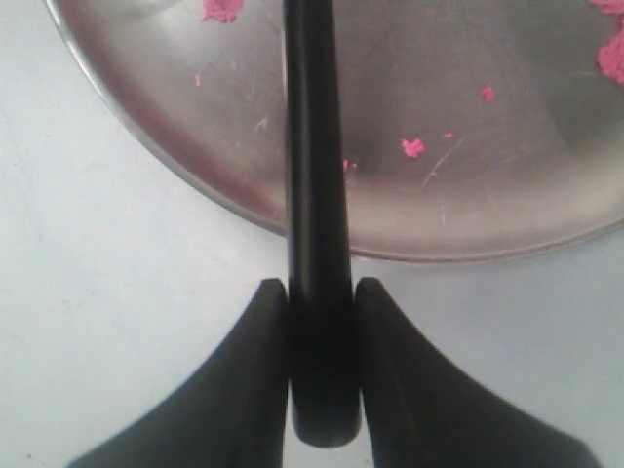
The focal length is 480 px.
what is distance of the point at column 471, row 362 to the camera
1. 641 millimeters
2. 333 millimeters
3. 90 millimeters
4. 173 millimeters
4. 173 millimeters
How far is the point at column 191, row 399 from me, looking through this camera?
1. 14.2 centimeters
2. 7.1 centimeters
2. 7.1 centimeters
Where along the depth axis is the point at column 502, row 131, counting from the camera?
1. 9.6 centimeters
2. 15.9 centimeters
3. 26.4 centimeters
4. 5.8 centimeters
2. 15.9 centimeters
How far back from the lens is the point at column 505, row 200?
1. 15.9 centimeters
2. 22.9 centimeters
1. 15.9 centimeters
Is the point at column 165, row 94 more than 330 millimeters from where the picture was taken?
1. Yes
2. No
2. No
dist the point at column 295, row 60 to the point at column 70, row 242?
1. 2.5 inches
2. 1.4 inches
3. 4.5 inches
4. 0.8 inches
3. 4.5 inches
